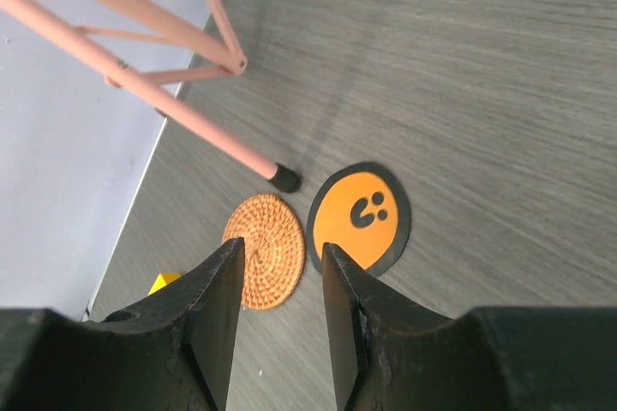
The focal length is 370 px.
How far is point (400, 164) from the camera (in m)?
0.253
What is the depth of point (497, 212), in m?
0.211
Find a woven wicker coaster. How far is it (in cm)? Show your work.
Pixel: (265, 250)
Endpoints: (251, 197), (283, 302)
Apparent size = sqrt((283 - 251)^2 + (302 - 197)^2) = 110 px
True size: about 9.8 cm
Distance = focal length * true size / apparent size = 370 * 9.8 / 110 = 33.0 cm
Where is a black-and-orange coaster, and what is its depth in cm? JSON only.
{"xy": [359, 217], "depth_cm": 26.6}
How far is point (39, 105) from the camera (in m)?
0.427
